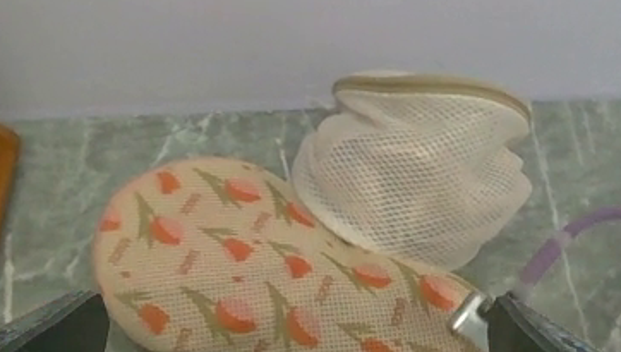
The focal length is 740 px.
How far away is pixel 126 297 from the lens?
482 mm

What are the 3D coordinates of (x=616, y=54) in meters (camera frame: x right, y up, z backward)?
(0.311, 0.123, -0.750)

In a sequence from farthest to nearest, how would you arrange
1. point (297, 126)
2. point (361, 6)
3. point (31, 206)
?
point (297, 126) > point (361, 6) > point (31, 206)

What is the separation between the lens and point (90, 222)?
0.57 meters

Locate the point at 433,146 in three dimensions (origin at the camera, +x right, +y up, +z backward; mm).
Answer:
(87, 20, -526)

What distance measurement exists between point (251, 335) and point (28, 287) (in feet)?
0.55

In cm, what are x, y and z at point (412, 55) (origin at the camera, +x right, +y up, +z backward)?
(9.4, 10.9, -68.7)

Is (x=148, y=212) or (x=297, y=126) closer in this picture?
(x=148, y=212)

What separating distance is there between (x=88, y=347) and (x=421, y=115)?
1.374ft

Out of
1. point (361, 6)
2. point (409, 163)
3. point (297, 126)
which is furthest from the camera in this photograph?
point (297, 126)

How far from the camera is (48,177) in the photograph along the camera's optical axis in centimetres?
59.1

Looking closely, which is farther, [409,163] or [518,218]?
[518,218]

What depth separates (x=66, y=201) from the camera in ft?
1.89

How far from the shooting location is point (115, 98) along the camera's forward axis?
25.26 inches

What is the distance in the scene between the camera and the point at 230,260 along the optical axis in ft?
1.67

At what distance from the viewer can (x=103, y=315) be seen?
0.502 ft

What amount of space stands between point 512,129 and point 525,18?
0.585 feet

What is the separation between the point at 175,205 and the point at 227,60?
16.0 cm

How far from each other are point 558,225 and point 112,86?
1.332ft

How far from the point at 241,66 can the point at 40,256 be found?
232 mm

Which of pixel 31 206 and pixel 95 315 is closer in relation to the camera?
pixel 95 315

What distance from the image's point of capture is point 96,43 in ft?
1.96

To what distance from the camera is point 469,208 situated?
0.54 m
